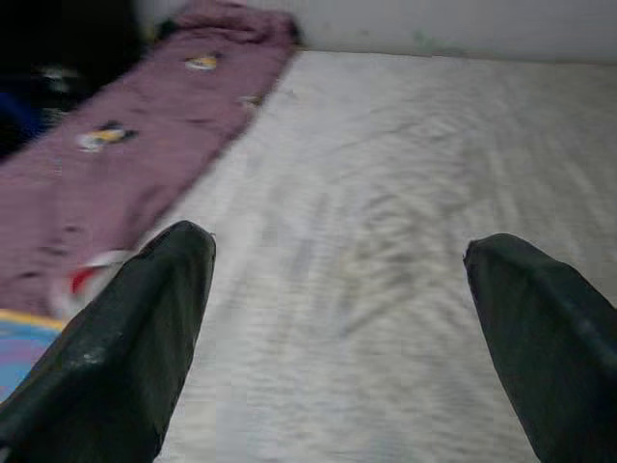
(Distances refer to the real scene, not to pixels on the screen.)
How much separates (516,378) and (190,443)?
1.338 ft

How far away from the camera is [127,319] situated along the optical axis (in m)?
0.06

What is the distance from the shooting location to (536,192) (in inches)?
28.44

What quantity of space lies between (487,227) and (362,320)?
28.9 cm

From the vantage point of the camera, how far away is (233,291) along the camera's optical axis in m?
0.55

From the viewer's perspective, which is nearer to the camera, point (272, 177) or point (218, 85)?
point (272, 177)

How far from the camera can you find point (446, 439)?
403 mm

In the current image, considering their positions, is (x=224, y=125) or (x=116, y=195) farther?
(x=224, y=125)

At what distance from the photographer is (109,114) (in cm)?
94.7

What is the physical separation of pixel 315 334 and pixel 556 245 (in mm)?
411

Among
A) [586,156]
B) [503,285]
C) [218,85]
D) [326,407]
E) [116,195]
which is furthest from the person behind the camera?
[218,85]

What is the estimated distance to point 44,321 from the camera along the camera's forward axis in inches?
19.51

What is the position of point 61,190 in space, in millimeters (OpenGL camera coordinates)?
(-453, 69, -718)

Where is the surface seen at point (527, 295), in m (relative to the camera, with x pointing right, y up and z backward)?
(0.042, -0.013, -0.075)

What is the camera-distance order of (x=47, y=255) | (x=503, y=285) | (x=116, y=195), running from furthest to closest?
(x=116, y=195) > (x=47, y=255) > (x=503, y=285)

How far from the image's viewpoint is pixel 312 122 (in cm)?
93.6

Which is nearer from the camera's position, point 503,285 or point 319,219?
point 503,285

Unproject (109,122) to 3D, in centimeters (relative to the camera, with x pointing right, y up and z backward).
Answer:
(-46.8, 24.8, -92.0)

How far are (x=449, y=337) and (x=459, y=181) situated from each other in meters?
0.36

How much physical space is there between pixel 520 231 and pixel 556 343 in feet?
2.13

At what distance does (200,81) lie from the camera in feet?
3.51

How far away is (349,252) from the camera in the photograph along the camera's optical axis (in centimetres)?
60.9

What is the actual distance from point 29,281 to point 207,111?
544mm
